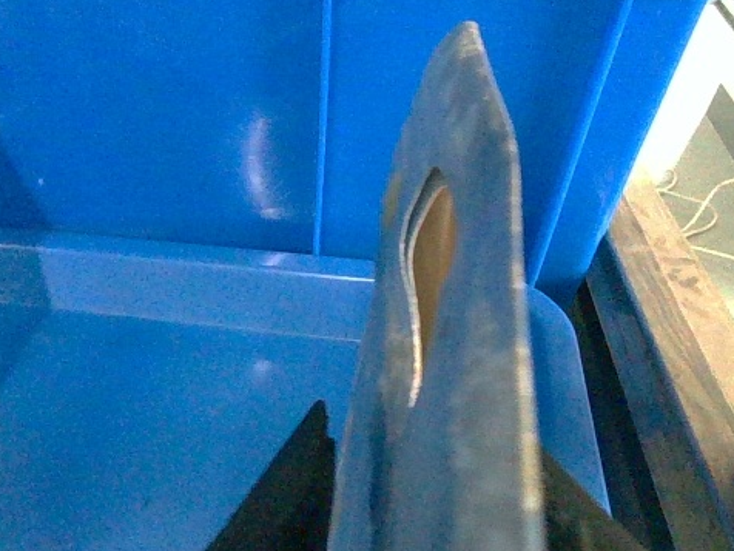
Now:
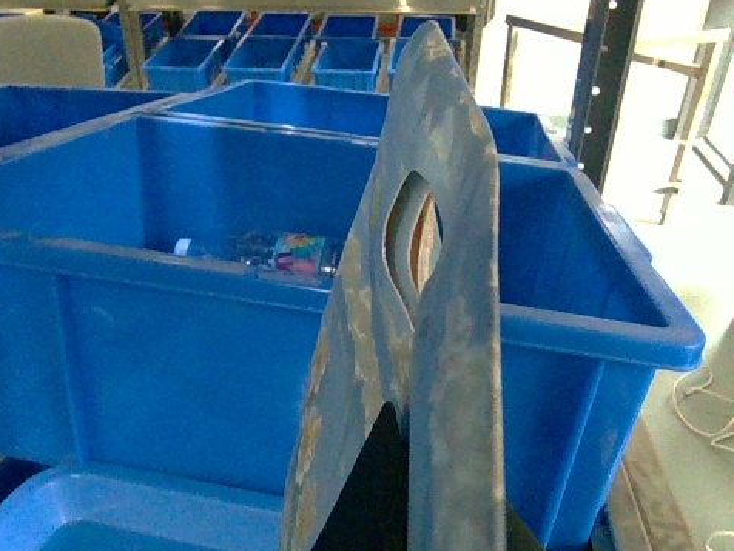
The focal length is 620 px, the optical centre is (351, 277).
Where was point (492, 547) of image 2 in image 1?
on the gripper
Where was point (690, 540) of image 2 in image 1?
[701, 273]
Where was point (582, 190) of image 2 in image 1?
out of view
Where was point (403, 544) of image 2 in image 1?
on the gripper
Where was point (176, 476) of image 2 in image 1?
[48, 226]
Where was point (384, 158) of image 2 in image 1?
moved
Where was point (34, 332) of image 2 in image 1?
out of view
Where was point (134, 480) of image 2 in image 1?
out of view
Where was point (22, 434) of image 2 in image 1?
out of view
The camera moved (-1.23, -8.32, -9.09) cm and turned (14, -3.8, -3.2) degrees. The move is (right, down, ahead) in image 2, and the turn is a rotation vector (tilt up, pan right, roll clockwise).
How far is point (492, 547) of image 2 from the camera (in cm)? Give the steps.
In image 1: it moves with the camera, so can't triangulate
Depth by eye: about 6.3 cm
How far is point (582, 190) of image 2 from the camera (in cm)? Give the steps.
In image 1: out of view, so can't triangulate
Depth by eye: about 53.2 cm
